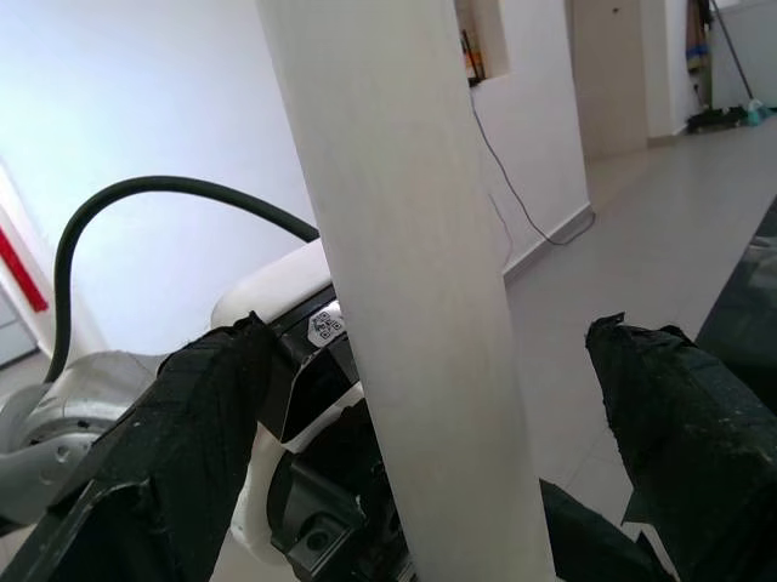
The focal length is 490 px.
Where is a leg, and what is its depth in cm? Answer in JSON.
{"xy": [413, 278], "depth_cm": 7.7}
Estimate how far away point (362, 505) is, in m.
0.120
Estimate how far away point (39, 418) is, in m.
0.211
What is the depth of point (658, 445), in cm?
7.6
